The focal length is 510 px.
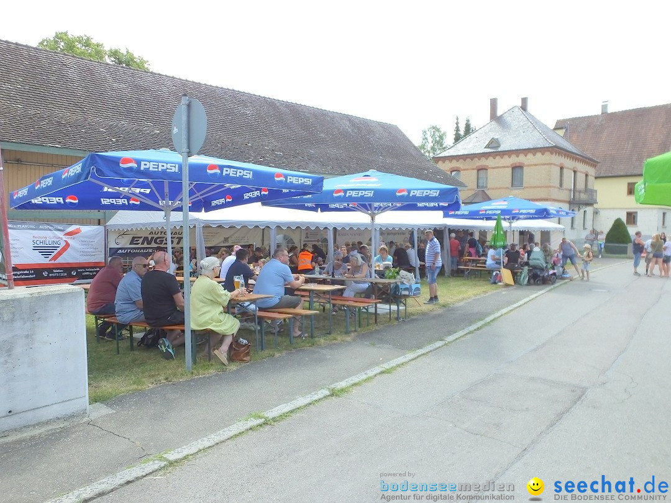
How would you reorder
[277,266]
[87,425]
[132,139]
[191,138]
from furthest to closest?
1. [132,139]
2. [277,266]
3. [191,138]
4. [87,425]

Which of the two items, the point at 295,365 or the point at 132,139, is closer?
the point at 295,365

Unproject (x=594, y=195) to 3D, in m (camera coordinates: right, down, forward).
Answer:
(20.24, -4.35, 39.62)

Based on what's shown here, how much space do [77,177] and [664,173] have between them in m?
6.04

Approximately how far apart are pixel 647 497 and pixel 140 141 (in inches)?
645

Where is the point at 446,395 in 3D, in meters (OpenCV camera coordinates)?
(1.19, 1.55, 5.45)

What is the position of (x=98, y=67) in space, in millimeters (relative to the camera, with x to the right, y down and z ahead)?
(-8955, -6937, 19141)

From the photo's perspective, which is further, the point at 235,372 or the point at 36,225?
the point at 36,225

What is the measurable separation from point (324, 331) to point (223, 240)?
27.6ft

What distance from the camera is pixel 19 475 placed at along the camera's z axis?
11.9ft

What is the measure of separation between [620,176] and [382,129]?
2571 centimetres

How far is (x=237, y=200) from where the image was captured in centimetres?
986

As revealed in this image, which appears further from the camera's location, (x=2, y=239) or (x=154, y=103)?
(x=154, y=103)

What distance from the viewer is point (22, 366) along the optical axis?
4.32 meters

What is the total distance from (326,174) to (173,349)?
16.0 m

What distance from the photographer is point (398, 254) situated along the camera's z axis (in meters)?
15.7

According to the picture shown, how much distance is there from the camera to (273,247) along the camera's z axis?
14.1 m

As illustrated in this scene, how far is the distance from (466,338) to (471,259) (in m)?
11.9

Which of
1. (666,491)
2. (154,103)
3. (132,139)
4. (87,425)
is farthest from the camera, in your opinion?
(154,103)

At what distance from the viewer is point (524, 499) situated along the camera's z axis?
133 inches

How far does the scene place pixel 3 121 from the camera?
45.5ft

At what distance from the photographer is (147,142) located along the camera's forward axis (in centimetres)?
1662

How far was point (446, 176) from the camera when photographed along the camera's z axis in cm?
3003
